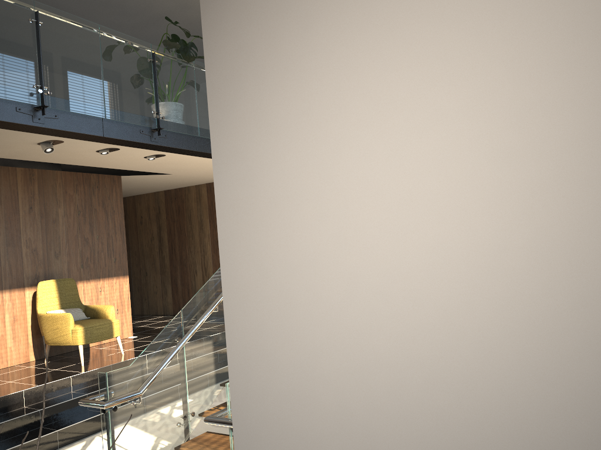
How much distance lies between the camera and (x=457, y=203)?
1.63 ft

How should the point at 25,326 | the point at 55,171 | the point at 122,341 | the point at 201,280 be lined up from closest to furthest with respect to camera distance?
the point at 25,326 → the point at 55,171 → the point at 122,341 → the point at 201,280

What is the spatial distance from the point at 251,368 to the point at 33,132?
551cm

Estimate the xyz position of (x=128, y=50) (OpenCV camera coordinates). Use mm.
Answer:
(-2004, -2114, 6055)

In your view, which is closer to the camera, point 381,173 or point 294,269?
point 381,173

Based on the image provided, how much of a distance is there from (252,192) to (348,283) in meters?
0.16

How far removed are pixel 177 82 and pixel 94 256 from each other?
10.4 ft

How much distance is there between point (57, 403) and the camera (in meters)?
5.60

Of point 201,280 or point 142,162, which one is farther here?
point 201,280

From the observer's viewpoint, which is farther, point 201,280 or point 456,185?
point 201,280

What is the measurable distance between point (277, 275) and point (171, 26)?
1073 cm

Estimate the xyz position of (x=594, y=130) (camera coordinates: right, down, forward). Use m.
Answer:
(0.25, -0.08, 0.44)

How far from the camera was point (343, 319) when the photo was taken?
22.2 inches

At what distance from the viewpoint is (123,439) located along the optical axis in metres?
3.70

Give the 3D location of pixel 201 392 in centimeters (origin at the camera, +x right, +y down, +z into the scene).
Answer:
(-84, 136, 439)

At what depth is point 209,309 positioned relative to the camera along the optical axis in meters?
4.42

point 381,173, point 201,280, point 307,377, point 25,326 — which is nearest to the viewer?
point 381,173

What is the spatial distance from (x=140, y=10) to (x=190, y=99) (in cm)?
373

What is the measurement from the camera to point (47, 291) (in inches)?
281

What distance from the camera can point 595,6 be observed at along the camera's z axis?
434mm

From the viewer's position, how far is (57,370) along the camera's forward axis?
255 inches

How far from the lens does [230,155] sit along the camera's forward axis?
0.64m

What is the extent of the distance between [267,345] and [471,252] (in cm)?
26
